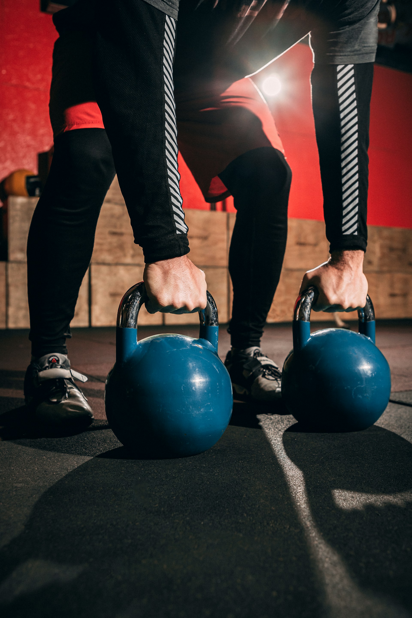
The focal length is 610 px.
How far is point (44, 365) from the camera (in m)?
1.146
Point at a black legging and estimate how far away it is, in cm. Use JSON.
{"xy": [81, 219], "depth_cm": 116.9}
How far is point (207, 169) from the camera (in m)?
1.382
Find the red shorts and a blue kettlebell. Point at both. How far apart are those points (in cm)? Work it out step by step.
Red shorts: at (194, 114), depth ≈ 136.0 cm
Blue kettlebell: at (167, 386), depth ≈ 88.5 cm
Difference in the image plane ≈ 54.3 cm
Depth difference = 136.0 - 88.5 = 47.5 cm
Straight-line distance = √(difference in the image plane² + depth difference²) = √(54.3² + 47.5²) = 72.1 cm
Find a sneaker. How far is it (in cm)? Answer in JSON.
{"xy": [55, 392], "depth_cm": 108.9}
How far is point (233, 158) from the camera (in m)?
1.351
